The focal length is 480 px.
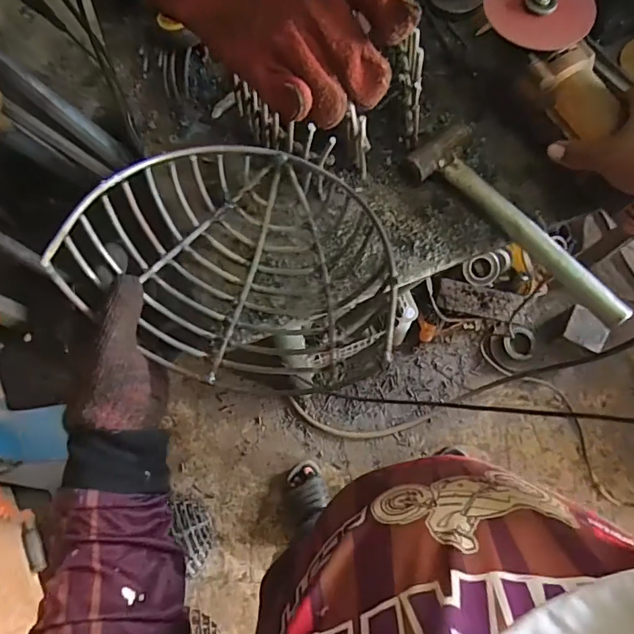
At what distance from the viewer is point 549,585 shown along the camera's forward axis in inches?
9.81

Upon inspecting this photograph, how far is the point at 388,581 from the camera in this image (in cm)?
26.9

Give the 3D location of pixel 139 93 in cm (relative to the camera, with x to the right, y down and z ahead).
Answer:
(-19.2, -24.2, 52.3)

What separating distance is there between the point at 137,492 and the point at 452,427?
3.461ft

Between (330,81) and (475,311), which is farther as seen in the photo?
(475,311)

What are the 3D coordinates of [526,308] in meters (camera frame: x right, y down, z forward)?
(0.550, -0.022, 1.268)

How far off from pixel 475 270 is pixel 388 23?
0.896 metres

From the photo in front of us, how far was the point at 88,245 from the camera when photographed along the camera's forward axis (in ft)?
1.266

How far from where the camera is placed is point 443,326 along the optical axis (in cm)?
131.2

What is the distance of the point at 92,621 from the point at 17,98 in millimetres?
1072

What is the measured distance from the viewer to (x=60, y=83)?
1.195 metres

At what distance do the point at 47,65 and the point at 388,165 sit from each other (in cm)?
107.5

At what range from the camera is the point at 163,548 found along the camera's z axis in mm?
349

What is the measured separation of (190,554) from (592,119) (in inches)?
47.26

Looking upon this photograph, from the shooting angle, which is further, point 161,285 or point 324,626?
point 161,285

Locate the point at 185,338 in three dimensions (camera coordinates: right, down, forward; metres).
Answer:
(-0.117, 0.019, 0.428)

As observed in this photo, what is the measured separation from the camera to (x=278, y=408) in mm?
1313

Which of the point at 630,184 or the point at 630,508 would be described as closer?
the point at 630,184

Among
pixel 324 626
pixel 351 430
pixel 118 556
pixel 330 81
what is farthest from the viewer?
pixel 351 430

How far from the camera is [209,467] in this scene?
1.278 metres

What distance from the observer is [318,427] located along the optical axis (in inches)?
50.83

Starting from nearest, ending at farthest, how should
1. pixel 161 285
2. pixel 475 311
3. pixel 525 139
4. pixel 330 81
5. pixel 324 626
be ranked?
pixel 324 626 < pixel 330 81 < pixel 161 285 < pixel 525 139 < pixel 475 311

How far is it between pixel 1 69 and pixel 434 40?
35.01 inches
